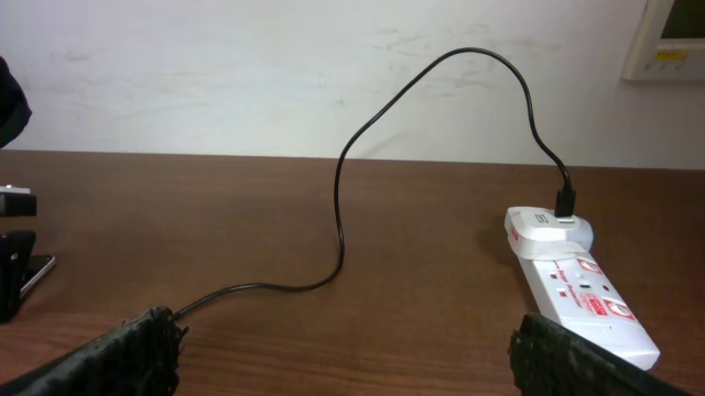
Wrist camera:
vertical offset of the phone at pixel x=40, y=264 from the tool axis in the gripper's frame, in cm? 15.6 cm down.
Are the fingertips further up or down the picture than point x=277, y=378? Up.
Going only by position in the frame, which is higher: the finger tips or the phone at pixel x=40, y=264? The phone at pixel x=40, y=264.
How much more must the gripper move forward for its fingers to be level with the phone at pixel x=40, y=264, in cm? 24.6 cm.
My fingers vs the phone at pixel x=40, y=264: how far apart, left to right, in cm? 33.8 cm to the left.
